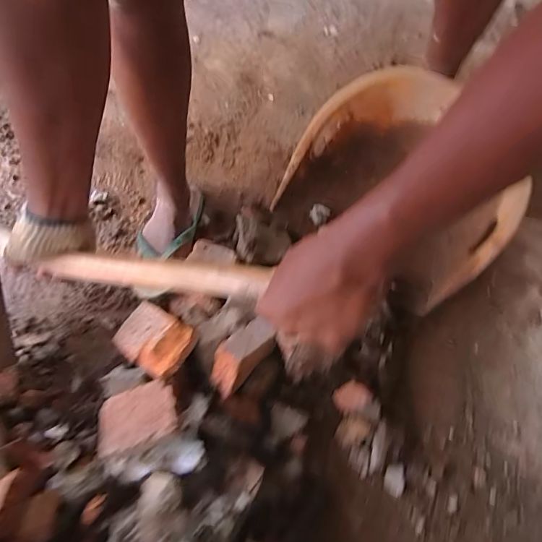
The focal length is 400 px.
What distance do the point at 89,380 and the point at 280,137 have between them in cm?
65.1

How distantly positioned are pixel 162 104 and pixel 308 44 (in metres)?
0.621

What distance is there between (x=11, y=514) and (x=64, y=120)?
53.6 cm

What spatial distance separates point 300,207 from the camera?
2.741 ft

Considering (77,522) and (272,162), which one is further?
(272,162)

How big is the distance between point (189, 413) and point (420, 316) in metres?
0.455

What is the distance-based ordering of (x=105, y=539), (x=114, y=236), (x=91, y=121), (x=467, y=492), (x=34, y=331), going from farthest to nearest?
(x=114, y=236)
(x=34, y=331)
(x=467, y=492)
(x=105, y=539)
(x=91, y=121)

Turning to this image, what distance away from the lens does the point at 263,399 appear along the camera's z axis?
683 mm

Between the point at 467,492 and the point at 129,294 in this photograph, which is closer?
the point at 467,492

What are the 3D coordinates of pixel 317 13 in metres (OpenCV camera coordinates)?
(0.126, -0.695, 1.084)

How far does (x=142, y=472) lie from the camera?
1.906 ft

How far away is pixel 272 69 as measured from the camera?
102.6 centimetres

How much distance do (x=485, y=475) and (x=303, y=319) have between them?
1.787 feet

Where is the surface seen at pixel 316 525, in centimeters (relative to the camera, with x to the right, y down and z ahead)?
(7.0, 39.1, 62.0)

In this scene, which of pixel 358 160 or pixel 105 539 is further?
pixel 358 160

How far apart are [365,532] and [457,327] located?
0.395m

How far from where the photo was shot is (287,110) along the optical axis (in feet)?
3.168

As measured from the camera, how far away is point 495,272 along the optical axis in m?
0.820

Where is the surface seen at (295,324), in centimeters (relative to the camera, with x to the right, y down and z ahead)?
(2.1, 4.5, 34.1)

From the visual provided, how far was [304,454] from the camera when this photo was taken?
2.204 feet

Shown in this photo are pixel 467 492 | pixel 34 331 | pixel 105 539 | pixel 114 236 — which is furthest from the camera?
pixel 114 236

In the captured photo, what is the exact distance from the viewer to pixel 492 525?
2.076 ft

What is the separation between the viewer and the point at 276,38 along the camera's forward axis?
41.97 inches
